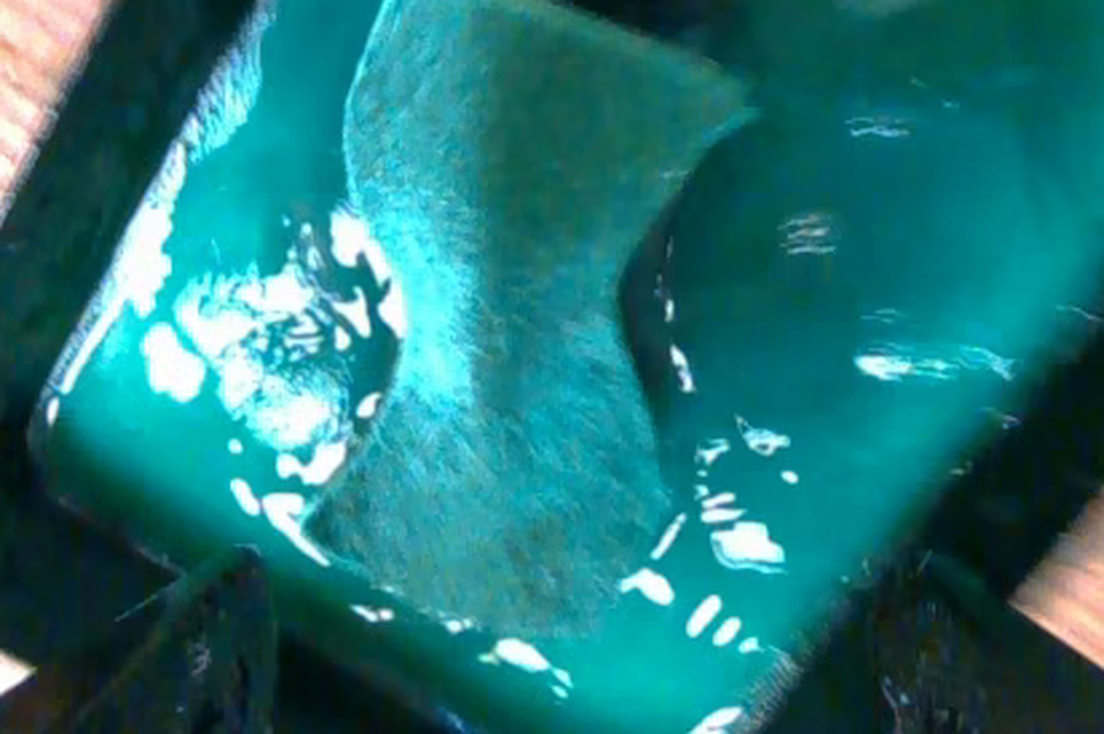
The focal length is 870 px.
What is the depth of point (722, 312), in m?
0.18
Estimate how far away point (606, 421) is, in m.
0.17
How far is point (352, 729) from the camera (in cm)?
19.7
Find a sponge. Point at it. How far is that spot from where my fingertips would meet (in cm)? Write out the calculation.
Where the fingertips would meet: pixel (569, 599), depth ≈ 9.5 cm
Sponge: pixel (534, 119), depth ≈ 15.3 cm
Forward = object depth - fingertip depth = 15.3 - 9.5 = 5.8 cm
Right of the fingertips ≈ -0.7 cm
Down from the fingertips ≈ -6.4 cm
Total distance = sqrt(forward^2 + right^2 + down^2) = sqrt(5.8^2 + (-0.7)^2 + (-6.4)^2) = 8.7 cm
